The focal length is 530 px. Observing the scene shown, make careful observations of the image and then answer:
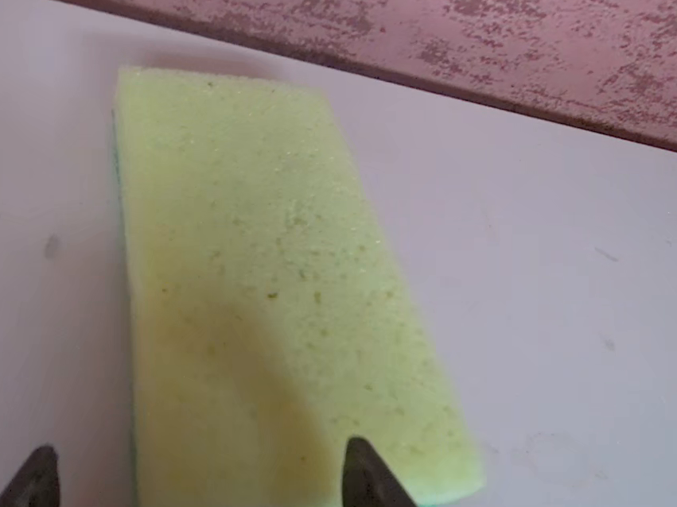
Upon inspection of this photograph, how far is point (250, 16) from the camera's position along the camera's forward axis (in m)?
0.269

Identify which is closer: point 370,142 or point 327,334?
point 327,334

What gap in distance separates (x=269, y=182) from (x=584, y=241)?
5.20 inches

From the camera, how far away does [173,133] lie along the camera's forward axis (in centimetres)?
14.7

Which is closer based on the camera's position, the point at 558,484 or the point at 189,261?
the point at 189,261

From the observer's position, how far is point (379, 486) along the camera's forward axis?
91mm

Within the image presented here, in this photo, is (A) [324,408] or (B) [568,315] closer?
(A) [324,408]

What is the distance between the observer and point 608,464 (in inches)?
6.83

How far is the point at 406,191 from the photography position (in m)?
0.204

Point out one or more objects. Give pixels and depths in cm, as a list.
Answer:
- pale yellow sponge [276, 300]: 13.2 cm

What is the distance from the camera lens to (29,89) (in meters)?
0.153

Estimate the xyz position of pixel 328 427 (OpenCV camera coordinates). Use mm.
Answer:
(-4, 34, 123)

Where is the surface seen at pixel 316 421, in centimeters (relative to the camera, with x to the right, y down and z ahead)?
(-0.6, 3.3, 12.2)

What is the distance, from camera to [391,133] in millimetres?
220

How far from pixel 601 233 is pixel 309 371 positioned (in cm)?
15.6

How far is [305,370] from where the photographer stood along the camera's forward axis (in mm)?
127

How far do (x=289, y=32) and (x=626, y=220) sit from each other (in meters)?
0.169
